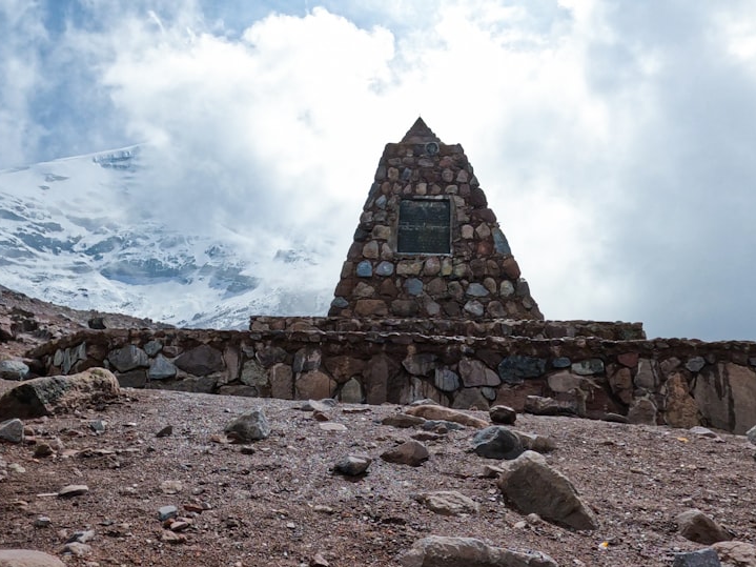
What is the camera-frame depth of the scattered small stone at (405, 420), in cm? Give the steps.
Opposite edges: (383, 418), (423, 423)
Physical size across the line of sight: about 23.2 cm
Size in pixels = sqrt((423 - 383)^2 + (423 - 418)^2) = 40 px
Focal length: about 700 px
Distance from the camera = focal length * physical size / size in pixels = 700 * 23.2 / 40 = 406.0 cm
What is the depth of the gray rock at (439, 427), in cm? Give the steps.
Opposite edges: (419, 426), (464, 428)
Physical size across the line of sight: about 25.0 cm
Size in pixels = sqrt((464 - 419)^2 + (428 - 426)^2) = 45 px
Distance from the camera = focal length * physical size / size in pixels = 700 * 25.0 / 45 = 388.9 cm
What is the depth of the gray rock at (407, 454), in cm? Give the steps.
Opposite edges: (383, 451), (429, 459)
Physical size across the line of sight: about 21.6 cm
Size in pixels = sqrt((429 - 383)^2 + (459 - 451)^2) = 47 px
Distance from the camera = focal length * physical size / size in pixels = 700 * 21.6 / 47 = 321.7 cm
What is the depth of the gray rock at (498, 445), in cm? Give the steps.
Opposite edges: (471, 441), (524, 446)
Physical size across the line of sight: about 26.9 cm
Size in pixels = sqrt((524 - 471)^2 + (446 - 441)^2) = 53 px
Distance from the camera = focal length * physical size / size in pixels = 700 * 26.9 / 53 = 355.3 cm
